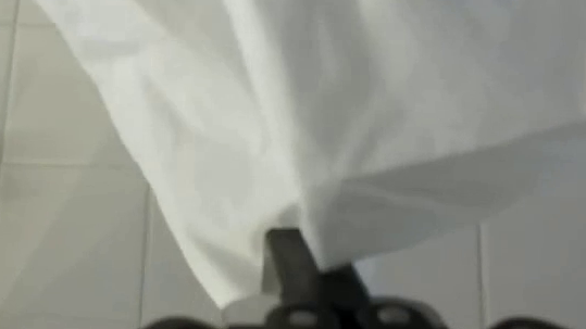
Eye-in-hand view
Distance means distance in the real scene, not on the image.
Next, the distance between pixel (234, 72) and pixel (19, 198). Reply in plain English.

Best guess: 0.430 m.

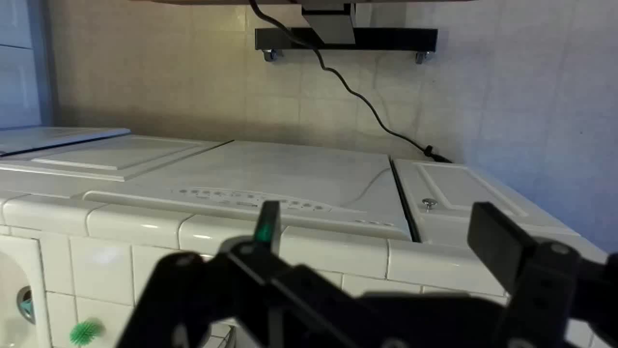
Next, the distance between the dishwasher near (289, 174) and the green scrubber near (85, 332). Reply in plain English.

Best guess: 0.520 m.

